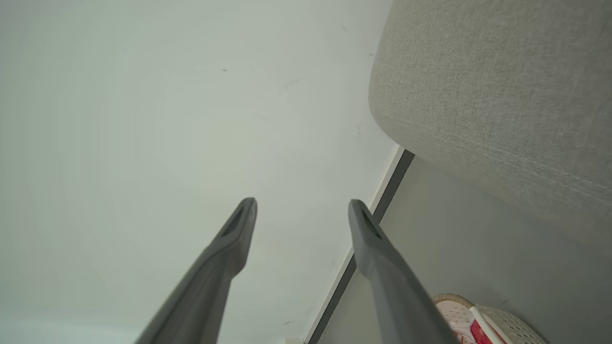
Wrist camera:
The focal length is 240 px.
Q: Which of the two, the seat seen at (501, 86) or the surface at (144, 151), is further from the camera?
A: the surface at (144, 151)
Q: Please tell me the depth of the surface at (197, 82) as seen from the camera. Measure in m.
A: 0.564 m
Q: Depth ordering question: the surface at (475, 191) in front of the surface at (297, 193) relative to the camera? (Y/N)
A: Y
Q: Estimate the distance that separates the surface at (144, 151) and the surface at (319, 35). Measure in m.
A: 0.542 m
